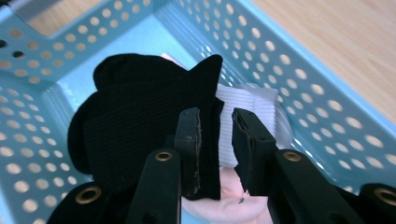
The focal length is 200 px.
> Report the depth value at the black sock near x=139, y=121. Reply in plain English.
The black sock near x=139, y=121 appears at a camera distance of 7.1 inches.
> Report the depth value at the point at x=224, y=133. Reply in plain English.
The point at x=224, y=133 appears at a camera distance of 6.9 inches.
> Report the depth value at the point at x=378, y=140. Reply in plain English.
The point at x=378, y=140 appears at a camera distance of 4.7 inches.
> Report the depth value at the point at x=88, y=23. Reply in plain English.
The point at x=88, y=23 appears at a camera distance of 8.2 inches.
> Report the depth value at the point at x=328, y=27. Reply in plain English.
The point at x=328, y=27 appears at a camera distance of 8.8 inches.
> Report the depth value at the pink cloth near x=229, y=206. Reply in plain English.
The pink cloth near x=229, y=206 appears at a camera distance of 6.5 inches.
